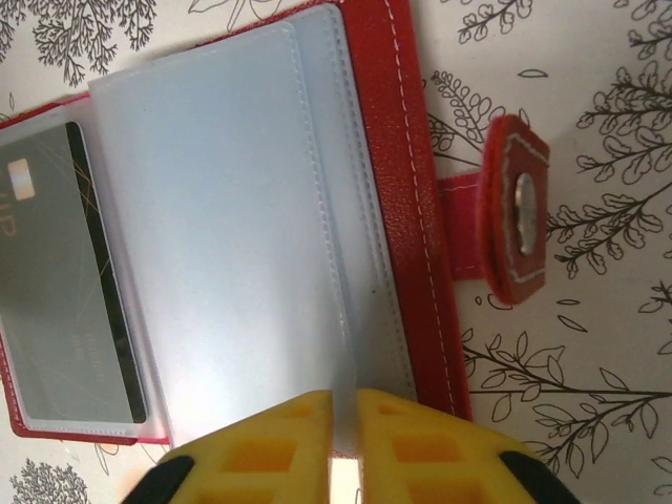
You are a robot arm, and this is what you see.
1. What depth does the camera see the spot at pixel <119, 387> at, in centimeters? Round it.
12 cm.
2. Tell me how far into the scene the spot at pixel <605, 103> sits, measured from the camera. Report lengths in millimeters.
73 mm.
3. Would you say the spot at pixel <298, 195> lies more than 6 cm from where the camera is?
Yes.
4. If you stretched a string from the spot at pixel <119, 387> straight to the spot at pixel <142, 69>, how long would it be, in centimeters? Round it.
9 cm.
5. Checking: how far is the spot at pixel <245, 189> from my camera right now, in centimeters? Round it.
10 cm.
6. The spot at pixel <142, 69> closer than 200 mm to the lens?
Yes.
